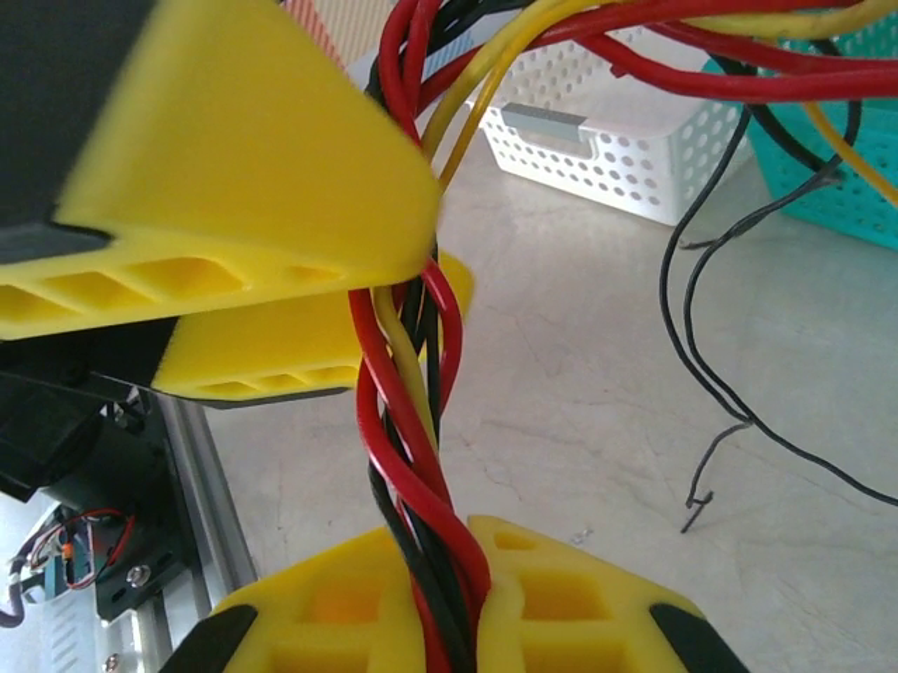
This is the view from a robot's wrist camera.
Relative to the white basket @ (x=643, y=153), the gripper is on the left.
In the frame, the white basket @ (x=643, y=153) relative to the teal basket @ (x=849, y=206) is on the left.
